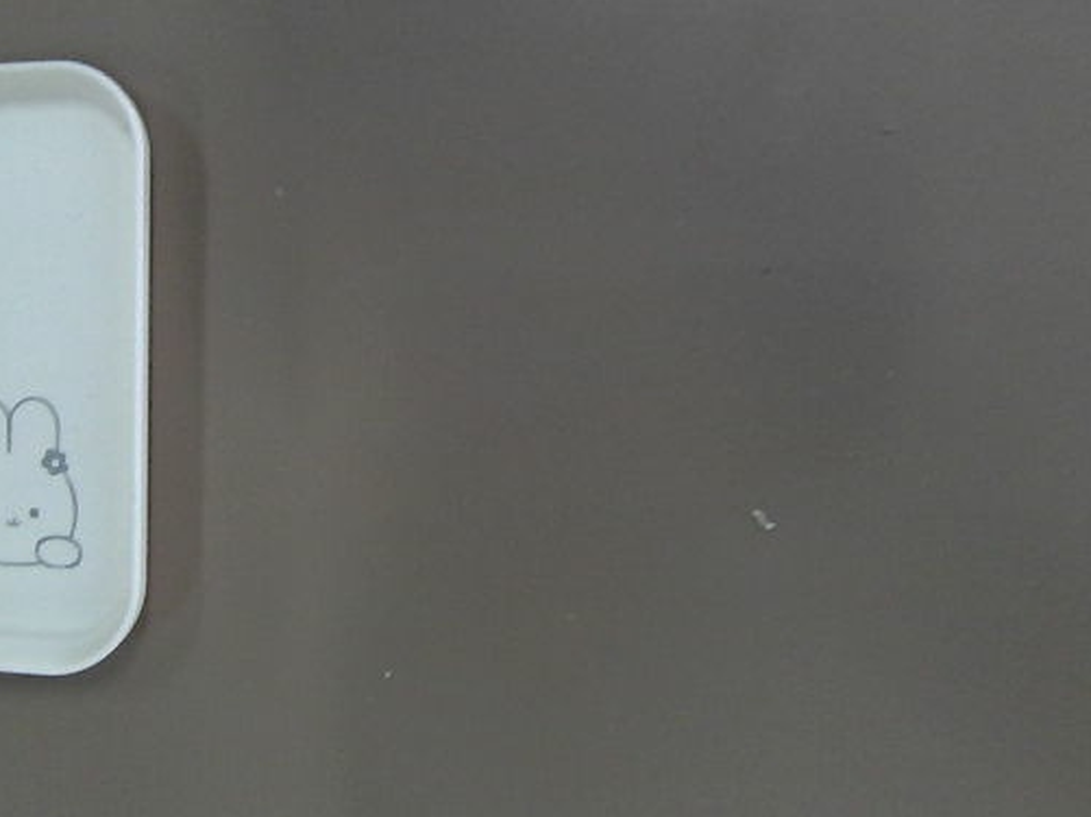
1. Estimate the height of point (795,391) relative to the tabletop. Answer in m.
0.000
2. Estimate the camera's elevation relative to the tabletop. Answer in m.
0.343
